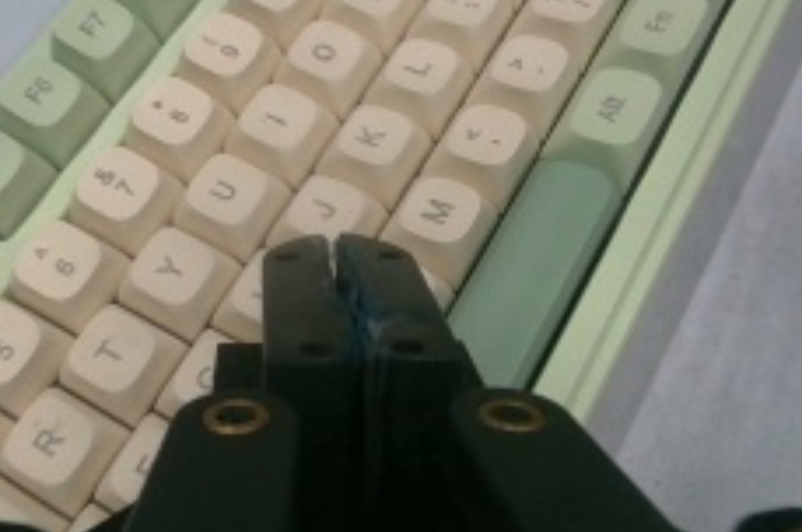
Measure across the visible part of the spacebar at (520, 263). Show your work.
Actual size ~ 1.7 cm
Edges: (489, 247), (572, 292)
Size in pixels = sqrt((572 - 489)**2 + (292 - 247)**2) = 94 px
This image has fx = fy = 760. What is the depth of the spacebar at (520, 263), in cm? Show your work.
Distance from the camera = focal length * actual size / size in pixels = 760 * 1.7 / 94 = 13.7 cm
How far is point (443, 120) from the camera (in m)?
0.152
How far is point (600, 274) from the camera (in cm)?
13.8
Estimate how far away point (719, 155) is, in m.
0.151
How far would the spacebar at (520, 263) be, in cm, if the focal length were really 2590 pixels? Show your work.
Distance from the camera = focal length * actual size / size in pixels = 2590 * 1.7 / 94 = 46.8 cm
